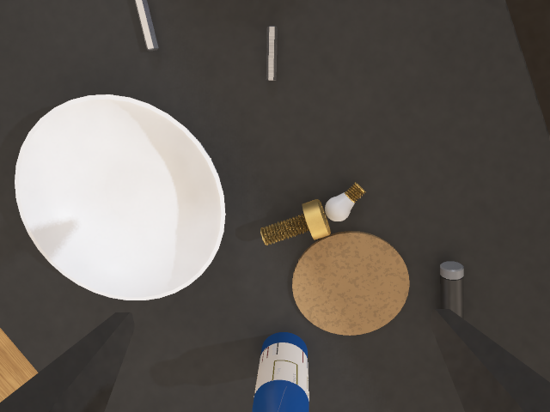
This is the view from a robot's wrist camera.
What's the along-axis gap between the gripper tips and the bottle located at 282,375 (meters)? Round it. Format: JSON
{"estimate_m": 0.12}
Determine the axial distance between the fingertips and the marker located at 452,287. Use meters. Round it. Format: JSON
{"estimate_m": 0.16}
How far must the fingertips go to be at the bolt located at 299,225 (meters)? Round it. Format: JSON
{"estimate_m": 0.18}
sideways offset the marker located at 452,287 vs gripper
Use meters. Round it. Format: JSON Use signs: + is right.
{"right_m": 0.14}
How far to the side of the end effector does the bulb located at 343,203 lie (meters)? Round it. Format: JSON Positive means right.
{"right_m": 0.05}
